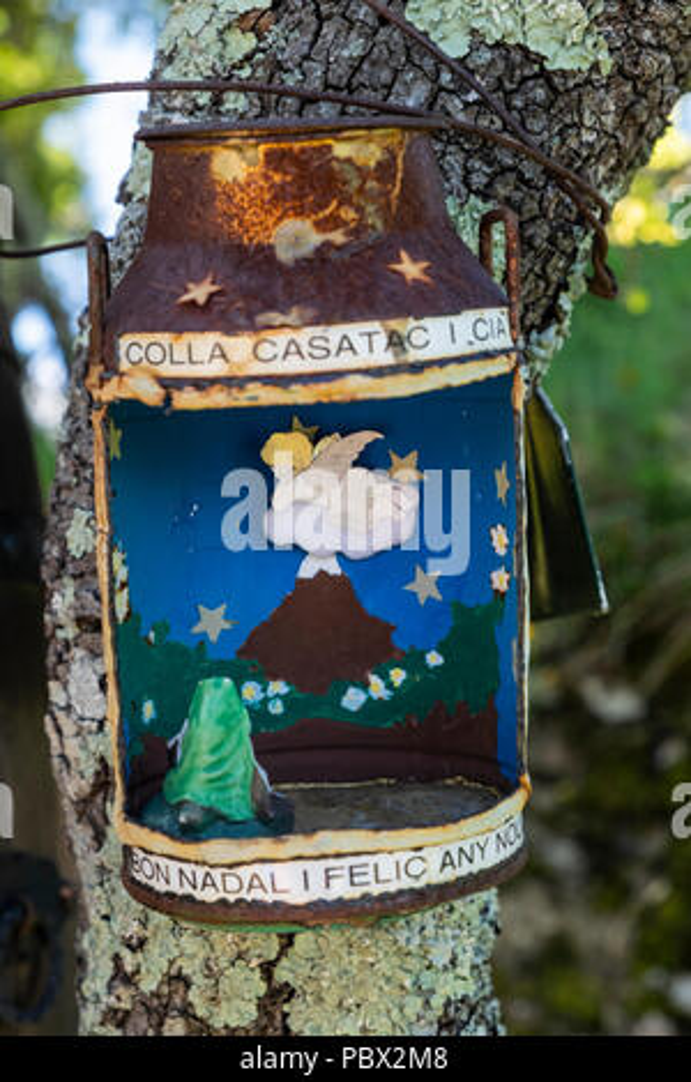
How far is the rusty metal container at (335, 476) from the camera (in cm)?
85.8
